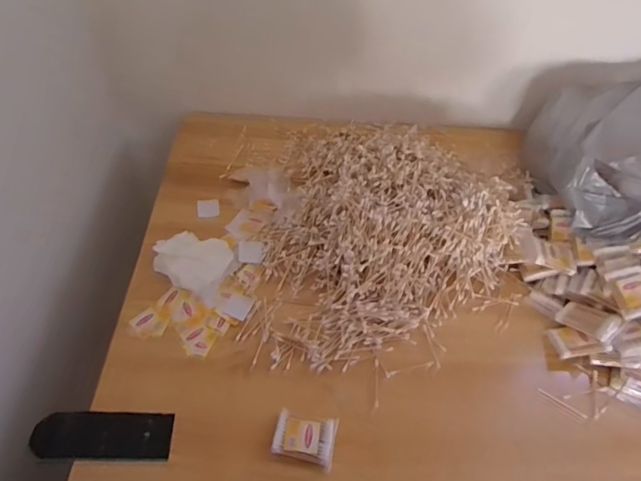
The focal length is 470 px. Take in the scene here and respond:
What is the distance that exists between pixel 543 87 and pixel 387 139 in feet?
1.252

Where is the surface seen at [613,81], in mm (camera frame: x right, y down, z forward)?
(590, -320, 950)

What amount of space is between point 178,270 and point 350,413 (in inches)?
13.73

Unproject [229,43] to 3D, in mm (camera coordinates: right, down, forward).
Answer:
(-164, -354, 848)

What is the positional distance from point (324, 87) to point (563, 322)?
1.998ft

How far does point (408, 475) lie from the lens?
621mm

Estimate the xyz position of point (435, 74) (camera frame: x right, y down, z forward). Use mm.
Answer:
(240, -348, 986)

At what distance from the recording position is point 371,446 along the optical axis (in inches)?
25.02

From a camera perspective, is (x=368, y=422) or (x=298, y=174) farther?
(x=298, y=174)

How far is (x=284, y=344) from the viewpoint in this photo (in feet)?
2.321

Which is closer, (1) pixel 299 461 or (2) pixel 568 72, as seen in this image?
(1) pixel 299 461

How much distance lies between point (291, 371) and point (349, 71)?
59.5cm

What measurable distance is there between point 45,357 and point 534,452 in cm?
78.9

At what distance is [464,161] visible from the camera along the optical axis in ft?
3.309

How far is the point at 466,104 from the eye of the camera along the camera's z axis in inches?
40.58

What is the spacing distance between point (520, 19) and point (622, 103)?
248 mm

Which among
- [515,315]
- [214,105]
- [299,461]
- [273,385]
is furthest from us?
[214,105]

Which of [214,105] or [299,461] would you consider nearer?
[299,461]

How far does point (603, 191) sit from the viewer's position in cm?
78.5

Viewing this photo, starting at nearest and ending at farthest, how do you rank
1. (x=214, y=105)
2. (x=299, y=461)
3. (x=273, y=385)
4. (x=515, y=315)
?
(x=299, y=461), (x=273, y=385), (x=515, y=315), (x=214, y=105)

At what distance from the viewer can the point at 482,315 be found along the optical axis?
2.538ft

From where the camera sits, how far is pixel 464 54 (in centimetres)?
96.4

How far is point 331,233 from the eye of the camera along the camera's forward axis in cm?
79.5
